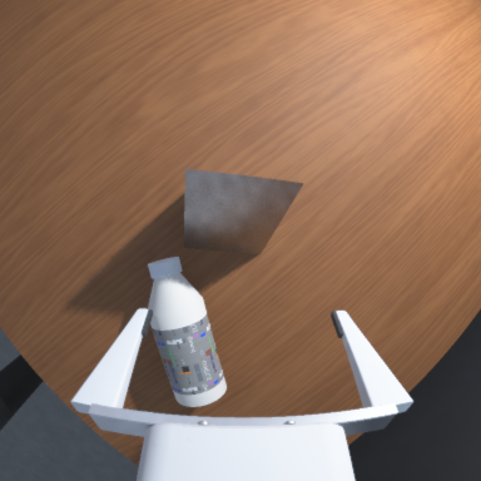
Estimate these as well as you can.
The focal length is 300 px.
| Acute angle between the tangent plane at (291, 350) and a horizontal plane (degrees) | 0 |
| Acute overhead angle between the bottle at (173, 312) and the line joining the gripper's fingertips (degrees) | 77 |
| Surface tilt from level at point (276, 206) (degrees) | 62 |
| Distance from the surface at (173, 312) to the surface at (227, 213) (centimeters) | 9.6 |
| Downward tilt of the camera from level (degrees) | 81 |
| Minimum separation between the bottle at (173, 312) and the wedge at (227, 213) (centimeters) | 1.7 |
